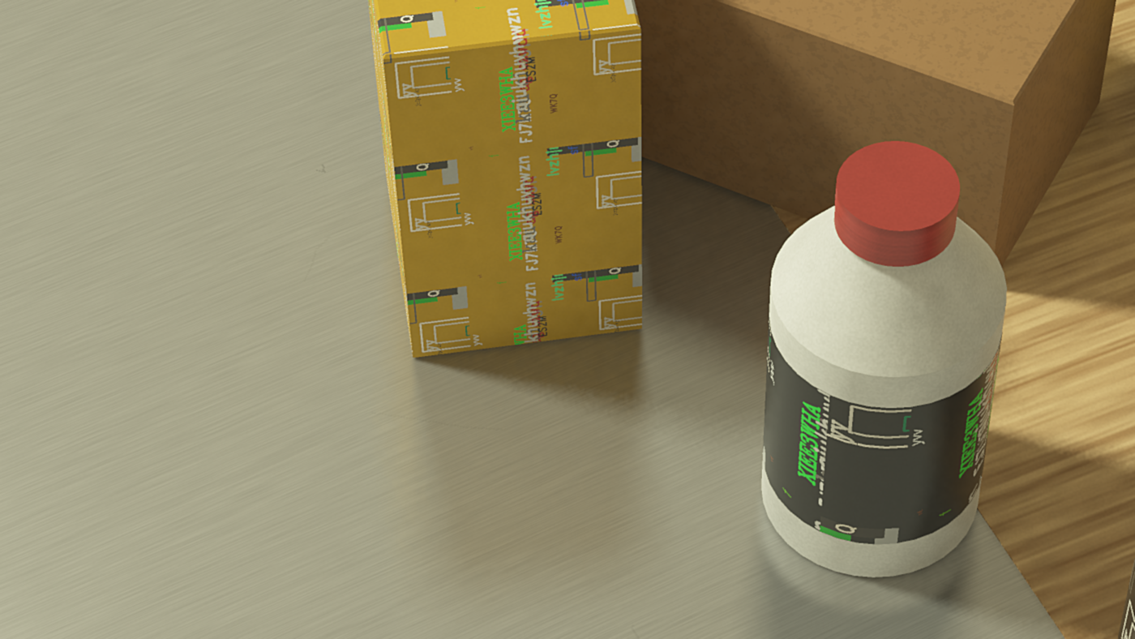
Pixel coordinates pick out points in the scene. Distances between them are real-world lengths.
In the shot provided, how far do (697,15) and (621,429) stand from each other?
12.0 cm

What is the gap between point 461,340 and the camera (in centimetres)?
82.9

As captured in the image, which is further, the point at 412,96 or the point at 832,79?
the point at 832,79

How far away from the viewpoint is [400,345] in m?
0.83

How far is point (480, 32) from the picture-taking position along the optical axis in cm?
74.5

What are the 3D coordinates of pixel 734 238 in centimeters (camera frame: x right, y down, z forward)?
(5.0, -2.4, 85.9)

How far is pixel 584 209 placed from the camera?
2.606 ft

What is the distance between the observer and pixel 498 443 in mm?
811

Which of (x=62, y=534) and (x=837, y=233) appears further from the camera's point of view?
(x=62, y=534)

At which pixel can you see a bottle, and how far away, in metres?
(881, 369), 0.713 metres

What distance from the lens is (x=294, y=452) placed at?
81.1 centimetres

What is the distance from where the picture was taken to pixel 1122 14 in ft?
3.01

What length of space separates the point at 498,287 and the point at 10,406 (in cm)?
14.3

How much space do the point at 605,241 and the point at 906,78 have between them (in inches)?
3.73

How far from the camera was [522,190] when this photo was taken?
2.575 feet

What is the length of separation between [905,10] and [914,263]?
0.13 m

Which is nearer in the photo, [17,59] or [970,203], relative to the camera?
[970,203]

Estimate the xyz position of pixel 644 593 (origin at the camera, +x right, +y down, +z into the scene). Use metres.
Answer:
(0.021, 0.074, 0.777)
